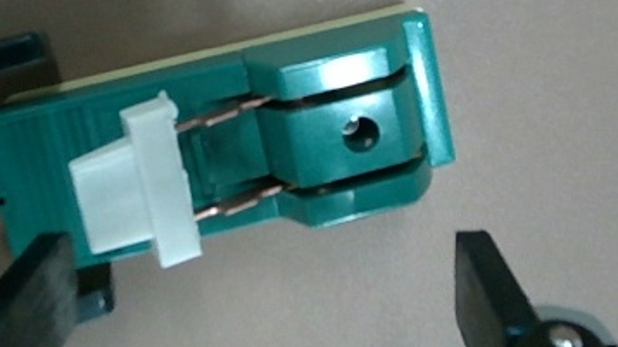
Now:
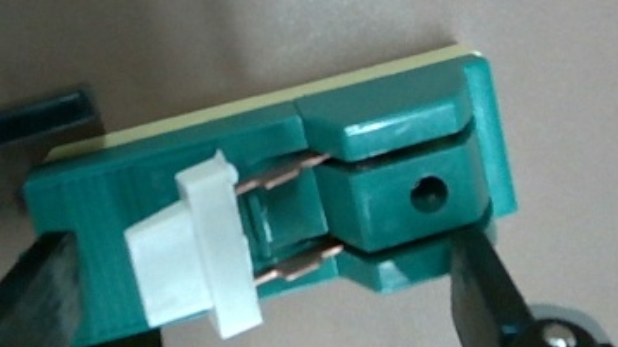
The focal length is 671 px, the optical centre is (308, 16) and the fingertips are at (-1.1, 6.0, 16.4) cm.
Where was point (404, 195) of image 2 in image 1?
[337, 135]
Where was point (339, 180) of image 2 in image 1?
[276, 120]
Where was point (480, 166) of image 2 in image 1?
[417, 114]
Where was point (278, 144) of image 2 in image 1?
[221, 87]
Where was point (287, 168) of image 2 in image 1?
[228, 108]
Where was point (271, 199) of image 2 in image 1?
[213, 139]
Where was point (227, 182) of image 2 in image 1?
[167, 117]
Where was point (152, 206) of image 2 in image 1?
[99, 142]
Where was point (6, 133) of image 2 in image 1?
out of view
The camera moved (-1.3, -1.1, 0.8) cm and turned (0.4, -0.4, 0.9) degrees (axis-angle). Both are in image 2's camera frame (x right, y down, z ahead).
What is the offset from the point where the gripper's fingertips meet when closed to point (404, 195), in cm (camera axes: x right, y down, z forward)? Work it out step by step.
Match in image 1: (337, 135)
Lens distortion: small
With the camera's turn undone = (337, 135) rotated by (-0.4, 0.4, -0.9) degrees = (344, 139)
Shift in x = 344 - 404 = -60 px
Pixels from centre = 344 - 308 = 36 px
Depth = (focal length · move right - pixels from centre · move ahead) / shift = (671 · (-1.3) - 36 · 0.8) / (-60) = (-872.3 - 28.8) / (-60) = -901.1 / (-60) = 15.0 cm
Right of the camera = (x - centre x) · depth / focal length = (404 - 308) · 15.0 / 671 = 2.1 cm
Down from the camera = (y - centre y) · depth / focal length = (195 - 16) · 15.0 / 671 = 4.0 cm
Offset = (right, down, depth) - fingertips = (2.1, 4.0, 15.0) - (-1.1, 6.0, 16.4) = (3.2, -2.0, -1.4) cm
Between the fingers? no
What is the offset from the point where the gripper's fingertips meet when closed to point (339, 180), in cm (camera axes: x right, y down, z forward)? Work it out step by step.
Match in image 1: (276, 120)
Lens distortion: small
With the camera's turn undone = (276, 120) rotated by (-0.4, 0.4, -0.9) degrees = (282, 125)
Shift in x = 282 - 339 = -57 px
Pixels from centre = 282 - 308 = -26 px
Depth = (focal length · move right - pixels from centre · move ahead) / shift = (671 · (-1.3) - (-26) · 0.8) / (-57) = (-872.3 - (-20.8)) / (-57) = -851.5 / (-57) = 14.9 cm
Right of the camera = (x - centre x) · depth / focal length = (339 - 308) · 14.9 / 671 = 0.7 cm
Down from the camera = (y - centre y) · depth / focal length = (180 - 16) · 14.9 / 671 = 3.6 cm
Offset = (right, down, depth) - fingertips = (0.7, 3.6, 14.9) - (-1.1, 6.0, 16.4) = (1.8, -2.4, -1.5) cm
Between the fingers? no
